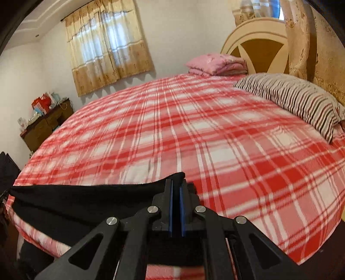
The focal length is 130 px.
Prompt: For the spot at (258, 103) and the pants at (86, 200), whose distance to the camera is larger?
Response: the spot at (258, 103)

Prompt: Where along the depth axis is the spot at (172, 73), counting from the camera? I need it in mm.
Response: about 2033 mm

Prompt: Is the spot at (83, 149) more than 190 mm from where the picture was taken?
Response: yes

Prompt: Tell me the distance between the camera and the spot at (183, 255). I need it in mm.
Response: about 105 mm

